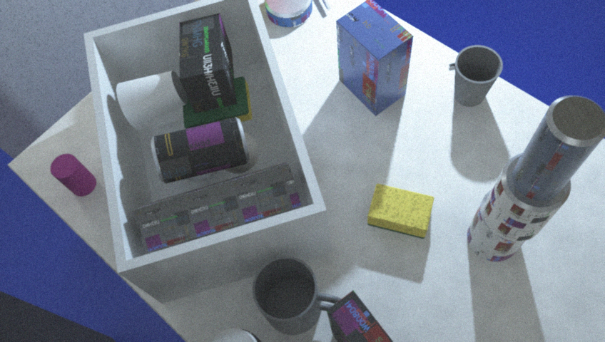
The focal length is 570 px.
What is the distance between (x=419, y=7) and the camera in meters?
2.10

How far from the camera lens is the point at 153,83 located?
2.639 ft

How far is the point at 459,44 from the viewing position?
2013 mm

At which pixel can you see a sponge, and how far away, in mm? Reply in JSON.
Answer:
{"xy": [400, 211], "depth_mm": 819}

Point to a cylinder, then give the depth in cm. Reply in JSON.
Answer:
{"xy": [73, 174], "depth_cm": 85.6}

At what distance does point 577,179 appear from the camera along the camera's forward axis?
2.798 feet

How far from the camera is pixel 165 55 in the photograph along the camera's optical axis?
914mm

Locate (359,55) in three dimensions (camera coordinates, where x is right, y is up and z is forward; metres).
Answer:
(0.085, 0.171, 0.834)

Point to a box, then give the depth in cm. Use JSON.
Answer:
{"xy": [373, 55], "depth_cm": 79.8}

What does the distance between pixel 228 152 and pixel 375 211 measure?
23.2cm

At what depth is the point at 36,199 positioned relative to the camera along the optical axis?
189.7cm

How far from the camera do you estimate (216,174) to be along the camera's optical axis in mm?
907

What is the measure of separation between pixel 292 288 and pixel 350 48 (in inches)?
14.39

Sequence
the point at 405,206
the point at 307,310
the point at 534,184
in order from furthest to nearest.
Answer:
1. the point at 405,206
2. the point at 307,310
3. the point at 534,184

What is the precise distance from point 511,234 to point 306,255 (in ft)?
0.93

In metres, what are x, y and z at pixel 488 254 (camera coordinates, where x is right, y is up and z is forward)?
(0.258, -0.117, 0.788)

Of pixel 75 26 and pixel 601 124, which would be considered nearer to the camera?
pixel 601 124

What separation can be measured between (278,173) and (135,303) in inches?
46.02

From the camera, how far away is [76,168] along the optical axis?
85.8 centimetres

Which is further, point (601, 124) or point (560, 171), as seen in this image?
point (560, 171)
